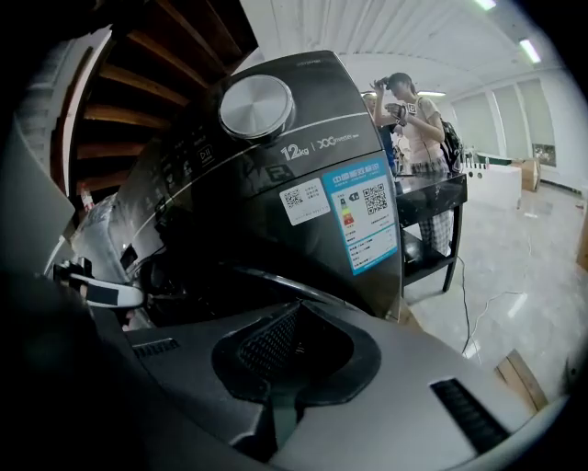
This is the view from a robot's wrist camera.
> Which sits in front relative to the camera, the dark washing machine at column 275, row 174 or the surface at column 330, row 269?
The dark washing machine at column 275, row 174.
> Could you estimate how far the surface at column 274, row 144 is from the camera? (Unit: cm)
10 cm.
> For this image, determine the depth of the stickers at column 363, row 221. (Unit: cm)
13 cm.
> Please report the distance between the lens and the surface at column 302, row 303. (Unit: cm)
10 cm.
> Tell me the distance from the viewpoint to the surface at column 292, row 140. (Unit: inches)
4 in.
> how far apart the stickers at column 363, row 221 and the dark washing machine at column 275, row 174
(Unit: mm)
91 mm.
